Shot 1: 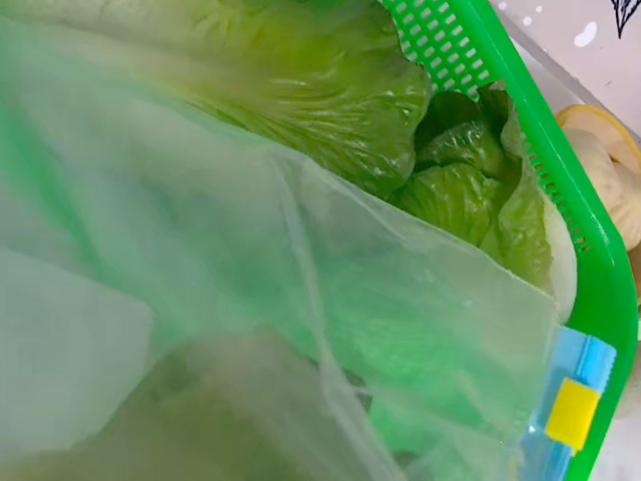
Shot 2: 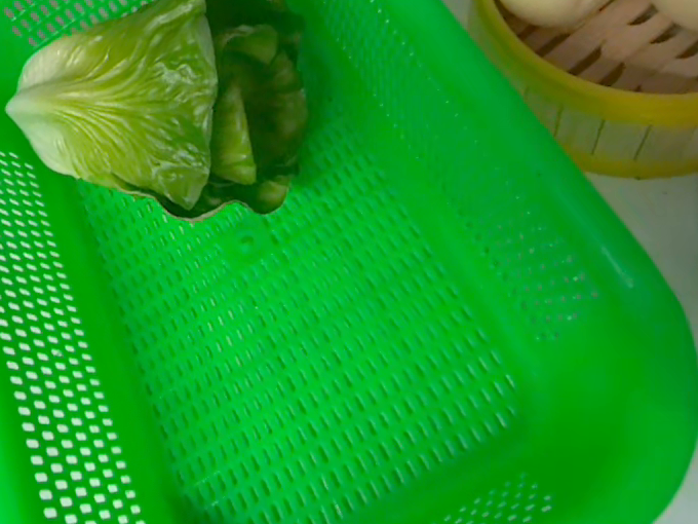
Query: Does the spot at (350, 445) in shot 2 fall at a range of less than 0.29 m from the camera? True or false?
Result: false
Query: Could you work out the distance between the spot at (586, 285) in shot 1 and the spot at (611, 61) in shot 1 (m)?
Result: 0.324
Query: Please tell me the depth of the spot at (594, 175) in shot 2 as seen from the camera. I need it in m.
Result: 0.384
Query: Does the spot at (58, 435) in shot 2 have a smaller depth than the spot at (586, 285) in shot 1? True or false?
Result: true
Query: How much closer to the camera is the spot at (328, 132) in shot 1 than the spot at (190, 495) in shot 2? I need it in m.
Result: 0.071
